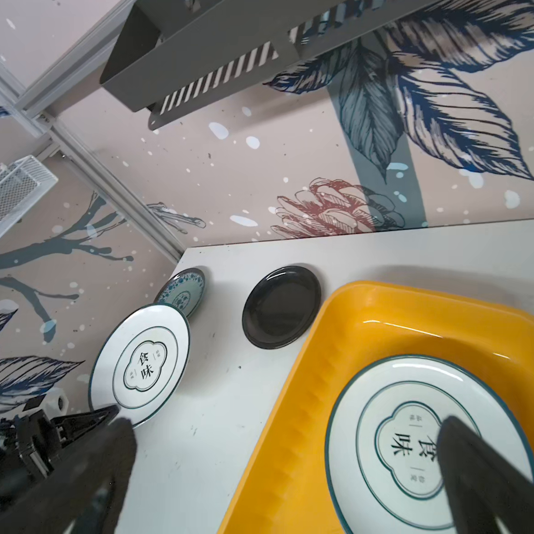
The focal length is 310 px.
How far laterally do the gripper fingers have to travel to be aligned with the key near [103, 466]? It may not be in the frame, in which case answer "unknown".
unknown
Give a pixel on a small black plate, and its distance along the optical axis in inches. It may not be in the frame, in which case answer "unknown".
[281, 306], 21.0 in
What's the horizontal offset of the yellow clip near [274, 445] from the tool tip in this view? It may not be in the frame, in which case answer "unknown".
unknown
Locate the yellow plastic bin with one point. It may not be in the frame, in which case answer "unknown".
[371, 300]
